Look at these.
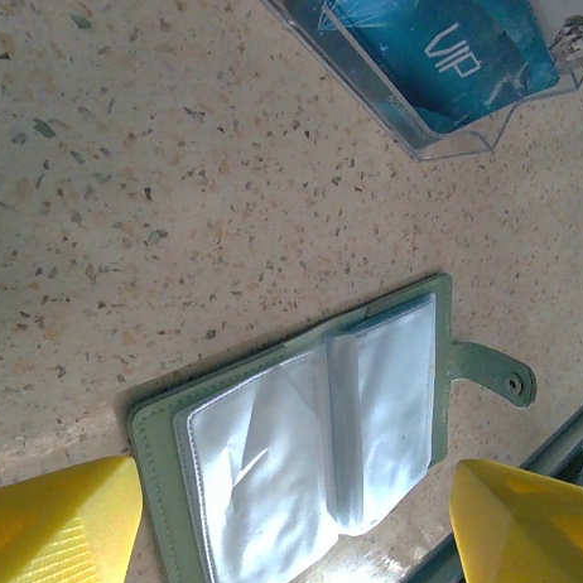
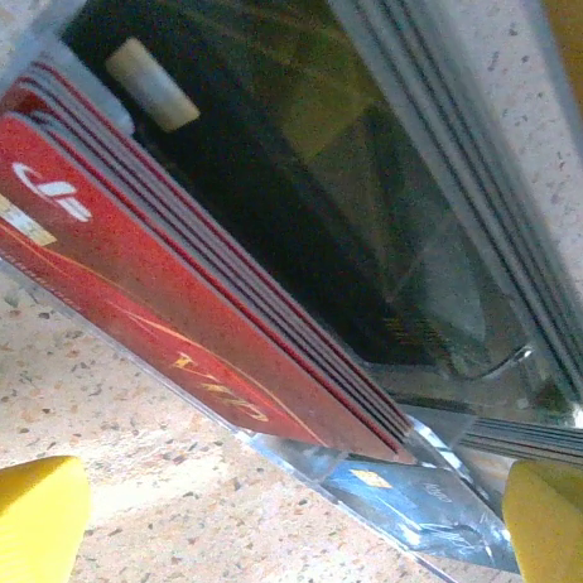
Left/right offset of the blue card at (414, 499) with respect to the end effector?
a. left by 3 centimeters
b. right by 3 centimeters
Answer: b
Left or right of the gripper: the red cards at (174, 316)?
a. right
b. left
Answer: b
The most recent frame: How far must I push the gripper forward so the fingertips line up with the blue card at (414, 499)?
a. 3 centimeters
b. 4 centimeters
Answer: a
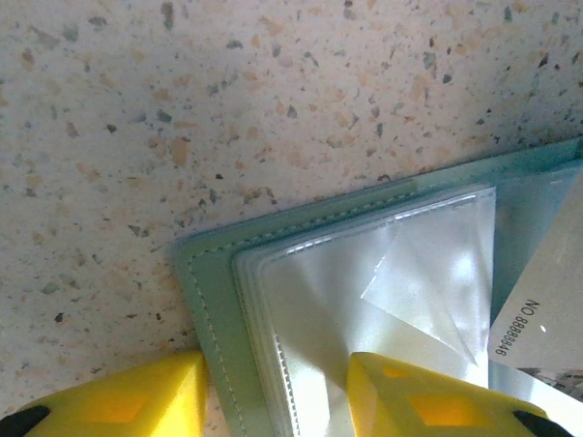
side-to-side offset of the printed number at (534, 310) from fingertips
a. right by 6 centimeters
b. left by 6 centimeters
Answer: a
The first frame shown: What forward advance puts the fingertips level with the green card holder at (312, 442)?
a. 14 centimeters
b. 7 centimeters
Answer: b
